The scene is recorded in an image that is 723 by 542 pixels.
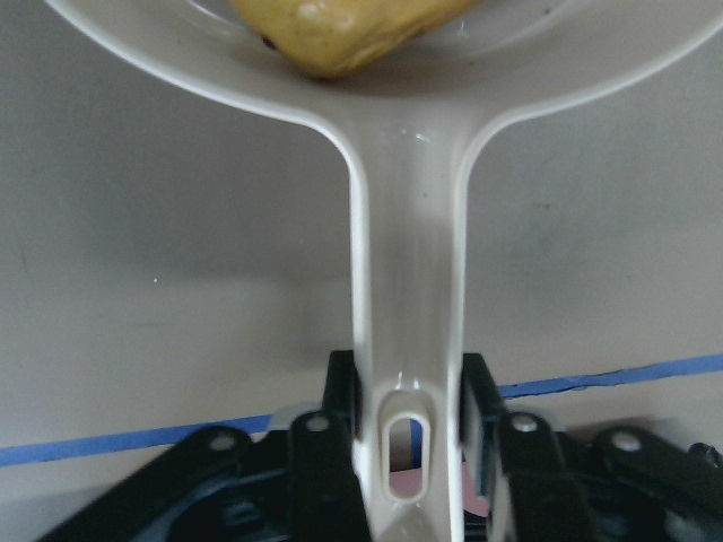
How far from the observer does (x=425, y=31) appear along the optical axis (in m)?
0.15

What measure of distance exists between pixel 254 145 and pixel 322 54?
0.165 feet

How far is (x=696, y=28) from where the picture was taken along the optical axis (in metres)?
0.14

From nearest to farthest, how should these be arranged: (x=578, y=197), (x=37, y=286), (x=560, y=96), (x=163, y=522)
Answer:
(x=163, y=522) < (x=560, y=96) < (x=37, y=286) < (x=578, y=197)

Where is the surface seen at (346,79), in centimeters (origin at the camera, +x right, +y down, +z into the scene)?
(-0.7, -6.2, 17.1)

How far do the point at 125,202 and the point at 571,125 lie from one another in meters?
0.17

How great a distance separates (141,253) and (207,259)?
24 millimetres

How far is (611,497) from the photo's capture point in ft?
0.33

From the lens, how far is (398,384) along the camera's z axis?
0.542 ft

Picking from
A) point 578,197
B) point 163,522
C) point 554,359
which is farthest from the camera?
point 554,359

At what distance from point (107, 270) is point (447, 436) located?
13.8 centimetres

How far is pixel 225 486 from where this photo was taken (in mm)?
97

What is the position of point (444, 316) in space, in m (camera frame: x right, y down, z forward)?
(0.024, 0.014, 0.160)

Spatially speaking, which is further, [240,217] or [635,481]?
[240,217]

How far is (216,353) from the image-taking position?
0.21 meters

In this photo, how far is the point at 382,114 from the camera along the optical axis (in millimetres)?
162

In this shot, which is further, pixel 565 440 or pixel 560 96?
pixel 560 96

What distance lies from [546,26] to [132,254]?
0.553ft

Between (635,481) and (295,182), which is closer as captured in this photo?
(635,481)

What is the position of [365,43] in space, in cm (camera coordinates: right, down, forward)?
(0.0, -6.4, 14.9)

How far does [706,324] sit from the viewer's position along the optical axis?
25.0cm

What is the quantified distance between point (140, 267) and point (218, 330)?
0.04 m

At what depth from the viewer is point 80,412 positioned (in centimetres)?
21.4
